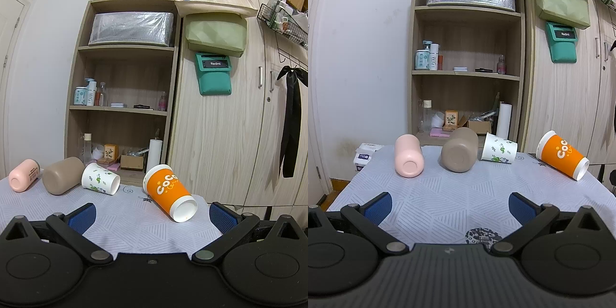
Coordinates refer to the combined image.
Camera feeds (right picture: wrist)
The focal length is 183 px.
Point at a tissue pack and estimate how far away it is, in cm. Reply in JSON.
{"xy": [364, 155], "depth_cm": 92.5}
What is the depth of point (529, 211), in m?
0.105
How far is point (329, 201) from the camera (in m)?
1.254
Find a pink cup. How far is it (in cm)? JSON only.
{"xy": [408, 159], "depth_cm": 33.8}
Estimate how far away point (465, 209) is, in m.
0.279
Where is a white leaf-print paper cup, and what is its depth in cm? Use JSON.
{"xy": [500, 151], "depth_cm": 41.8}
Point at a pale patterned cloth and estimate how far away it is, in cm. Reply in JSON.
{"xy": [446, 196], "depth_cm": 31.2}
